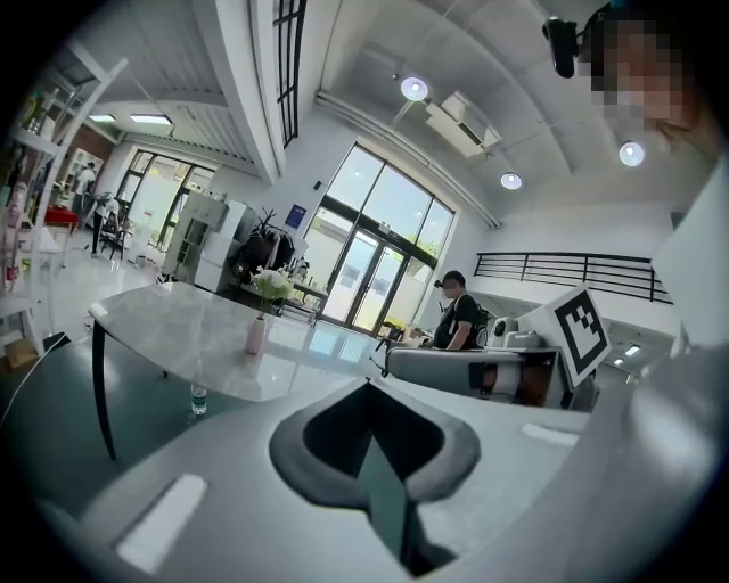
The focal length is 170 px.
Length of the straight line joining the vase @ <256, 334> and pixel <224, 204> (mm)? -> roughly 3439 millimeters
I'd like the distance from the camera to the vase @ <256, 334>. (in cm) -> roughly 50.2 centimeters
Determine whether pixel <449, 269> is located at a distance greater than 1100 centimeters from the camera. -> no
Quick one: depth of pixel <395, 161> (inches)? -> roughly 149.0 inches
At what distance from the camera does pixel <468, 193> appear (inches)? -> roughly 155.4 inches
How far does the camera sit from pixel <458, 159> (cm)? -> roughly 399.3 centimeters
